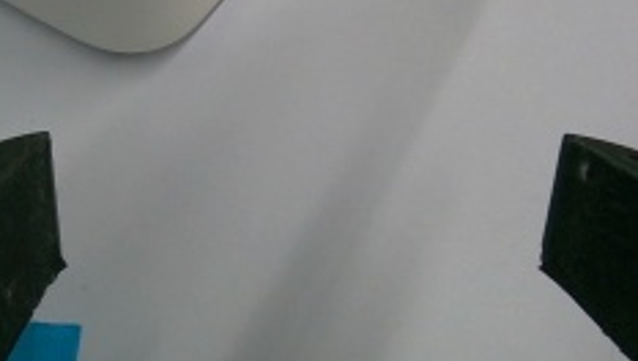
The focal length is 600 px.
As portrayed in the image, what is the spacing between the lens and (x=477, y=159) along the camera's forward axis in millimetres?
225

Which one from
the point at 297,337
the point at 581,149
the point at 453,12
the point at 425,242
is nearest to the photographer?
the point at 581,149

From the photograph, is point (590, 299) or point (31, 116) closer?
point (590, 299)

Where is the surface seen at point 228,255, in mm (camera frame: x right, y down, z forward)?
(-30, 24, 193)

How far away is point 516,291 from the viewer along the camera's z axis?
0.683 feet

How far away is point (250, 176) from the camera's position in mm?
205

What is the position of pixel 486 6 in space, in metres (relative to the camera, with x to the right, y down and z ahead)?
(0.070, -0.074, 0.255)

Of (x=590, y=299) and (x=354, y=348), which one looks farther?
(x=354, y=348)

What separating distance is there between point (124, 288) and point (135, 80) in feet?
0.249

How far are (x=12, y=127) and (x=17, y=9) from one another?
0.168 feet

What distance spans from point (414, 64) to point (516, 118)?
0.142 ft

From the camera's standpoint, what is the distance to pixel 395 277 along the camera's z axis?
0.202 meters

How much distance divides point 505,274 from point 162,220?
0.115 meters

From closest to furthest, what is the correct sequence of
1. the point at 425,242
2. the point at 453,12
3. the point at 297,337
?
the point at 297,337 < the point at 425,242 < the point at 453,12

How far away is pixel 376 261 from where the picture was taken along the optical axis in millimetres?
203

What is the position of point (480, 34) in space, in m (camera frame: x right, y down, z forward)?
(0.066, -0.061, 0.248)

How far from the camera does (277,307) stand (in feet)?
0.625

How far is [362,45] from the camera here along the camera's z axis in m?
0.236

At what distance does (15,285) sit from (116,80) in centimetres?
14.3

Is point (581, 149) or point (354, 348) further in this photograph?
point (354, 348)

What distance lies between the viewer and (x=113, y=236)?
188 mm

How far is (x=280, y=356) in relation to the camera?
0.607ft

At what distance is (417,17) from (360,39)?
2.8cm
